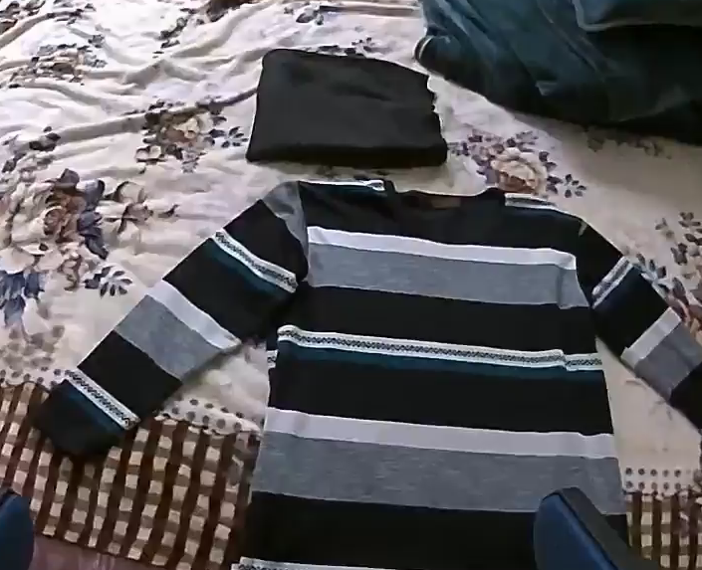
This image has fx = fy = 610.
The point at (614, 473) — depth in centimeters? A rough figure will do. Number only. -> 65
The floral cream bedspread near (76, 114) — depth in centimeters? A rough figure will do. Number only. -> 95
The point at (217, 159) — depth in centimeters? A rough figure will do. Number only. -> 89
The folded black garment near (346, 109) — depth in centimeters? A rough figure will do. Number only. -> 94
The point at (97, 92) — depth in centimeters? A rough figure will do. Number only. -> 98
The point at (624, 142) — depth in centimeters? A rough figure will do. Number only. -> 99
